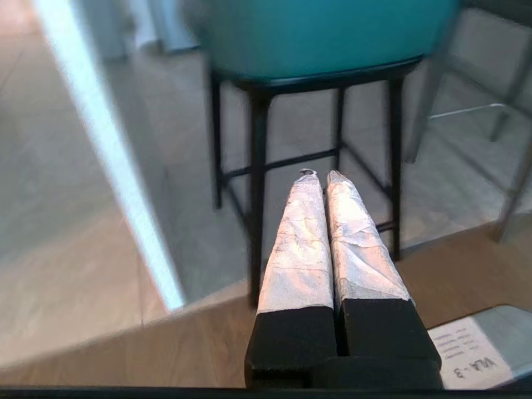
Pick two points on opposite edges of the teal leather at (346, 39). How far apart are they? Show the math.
Real span ≈ 37.4 cm
Edges: (199, 39), (436, 39)
Span in the image = 436 - 199 = 237 px
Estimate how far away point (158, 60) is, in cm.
202.0
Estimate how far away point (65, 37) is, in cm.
43.5
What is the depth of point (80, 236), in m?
1.036
